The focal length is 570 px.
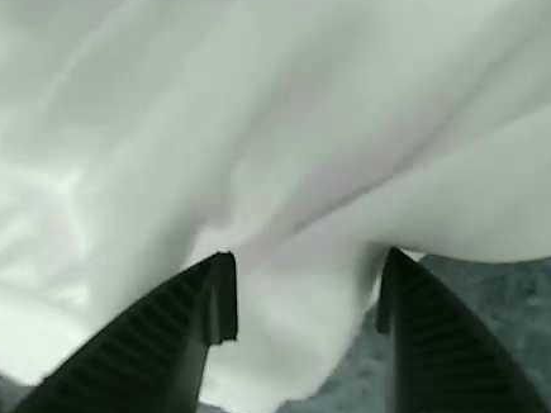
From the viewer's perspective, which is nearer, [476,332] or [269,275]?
[476,332]

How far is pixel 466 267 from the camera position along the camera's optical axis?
16.6 cm

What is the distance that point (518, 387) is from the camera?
9.0 cm

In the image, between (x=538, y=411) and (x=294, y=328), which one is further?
(x=294, y=328)

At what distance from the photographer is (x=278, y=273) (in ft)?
0.465

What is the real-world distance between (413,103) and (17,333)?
0.108 meters

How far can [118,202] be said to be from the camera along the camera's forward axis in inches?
5.24

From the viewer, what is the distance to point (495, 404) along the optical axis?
86 mm

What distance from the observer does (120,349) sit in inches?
3.87

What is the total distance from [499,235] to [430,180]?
0.027 m

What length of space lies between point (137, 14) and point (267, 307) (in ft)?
0.251

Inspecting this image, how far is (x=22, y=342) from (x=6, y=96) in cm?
5.9

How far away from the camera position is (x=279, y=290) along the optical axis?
0.471 feet

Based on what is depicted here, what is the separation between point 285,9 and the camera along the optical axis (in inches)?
4.90

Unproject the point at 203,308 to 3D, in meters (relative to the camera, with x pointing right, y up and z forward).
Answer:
(-0.014, -0.020, 0.114)

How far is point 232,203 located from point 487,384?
70 millimetres

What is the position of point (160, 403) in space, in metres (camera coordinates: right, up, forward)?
(-0.017, -0.030, 0.088)

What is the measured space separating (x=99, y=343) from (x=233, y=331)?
0.033 m

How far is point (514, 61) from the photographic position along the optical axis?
0.129 meters

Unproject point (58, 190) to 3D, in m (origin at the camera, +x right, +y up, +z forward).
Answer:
(-0.049, 0.004, 0.130)

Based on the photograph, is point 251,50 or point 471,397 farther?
point 251,50
